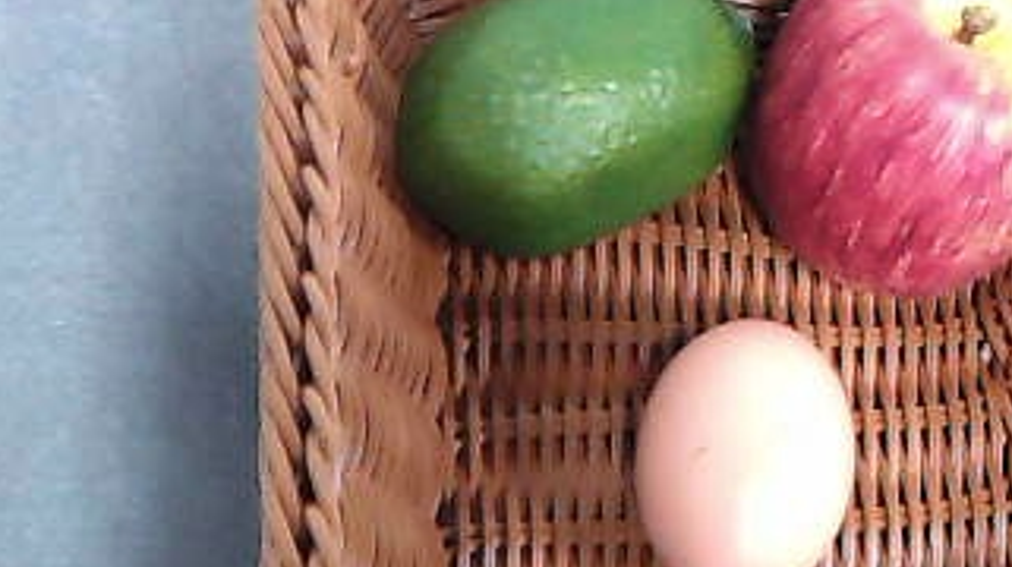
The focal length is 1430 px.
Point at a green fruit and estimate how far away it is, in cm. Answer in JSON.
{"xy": [572, 99], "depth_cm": 27.8}
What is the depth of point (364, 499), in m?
0.252
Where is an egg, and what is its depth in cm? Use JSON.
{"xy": [745, 461], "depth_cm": 27.2}
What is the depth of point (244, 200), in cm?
32.6
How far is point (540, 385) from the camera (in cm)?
31.1
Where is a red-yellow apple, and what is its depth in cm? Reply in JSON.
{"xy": [928, 105], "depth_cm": 27.5}
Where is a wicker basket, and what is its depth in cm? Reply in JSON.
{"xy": [319, 269], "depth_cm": 25.2}
